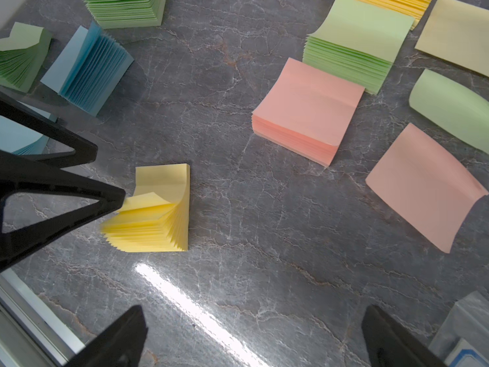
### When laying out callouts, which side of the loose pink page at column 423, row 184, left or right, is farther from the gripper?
Right.

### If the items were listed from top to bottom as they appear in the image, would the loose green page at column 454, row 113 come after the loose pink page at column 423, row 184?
No.

